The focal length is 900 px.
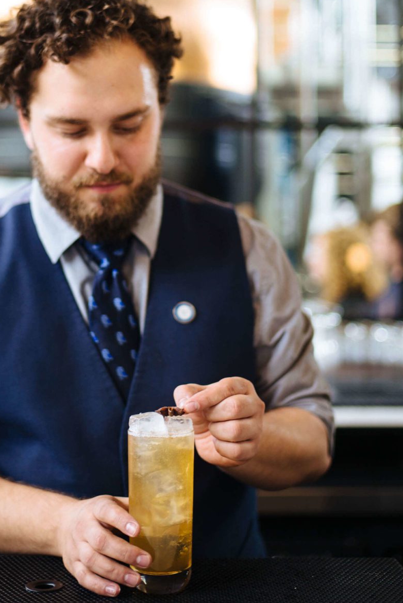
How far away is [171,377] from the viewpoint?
53.4 inches

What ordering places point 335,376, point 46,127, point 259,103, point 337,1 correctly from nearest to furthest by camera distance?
point 46,127 → point 335,376 → point 259,103 → point 337,1

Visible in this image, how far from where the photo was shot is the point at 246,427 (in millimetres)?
1057

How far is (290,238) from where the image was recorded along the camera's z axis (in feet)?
30.0

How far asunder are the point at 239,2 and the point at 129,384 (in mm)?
1168

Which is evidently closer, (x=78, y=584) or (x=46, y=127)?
(x=78, y=584)

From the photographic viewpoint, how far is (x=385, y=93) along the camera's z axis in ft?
30.9

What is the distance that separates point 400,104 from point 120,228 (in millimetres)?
2011

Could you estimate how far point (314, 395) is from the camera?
1.46 metres

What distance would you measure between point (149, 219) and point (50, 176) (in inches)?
7.6

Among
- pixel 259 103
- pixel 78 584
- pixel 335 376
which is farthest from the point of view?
pixel 259 103

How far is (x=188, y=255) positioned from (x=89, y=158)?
25cm

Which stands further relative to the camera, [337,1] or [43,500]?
[337,1]

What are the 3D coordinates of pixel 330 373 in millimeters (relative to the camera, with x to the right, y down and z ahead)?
(415, 230, 2940)

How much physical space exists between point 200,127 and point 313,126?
416mm

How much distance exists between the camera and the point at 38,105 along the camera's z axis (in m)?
1.34

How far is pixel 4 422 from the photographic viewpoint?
1.37 meters

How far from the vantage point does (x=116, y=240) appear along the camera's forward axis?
1.41m

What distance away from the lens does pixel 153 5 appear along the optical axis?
2060 mm

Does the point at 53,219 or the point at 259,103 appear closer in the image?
the point at 53,219

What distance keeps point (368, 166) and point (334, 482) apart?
7.20 m

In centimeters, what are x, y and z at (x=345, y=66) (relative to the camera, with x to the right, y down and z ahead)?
(131, -215, 810)

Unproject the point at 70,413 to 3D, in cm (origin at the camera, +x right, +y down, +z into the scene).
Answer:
(-20, 17, 135)
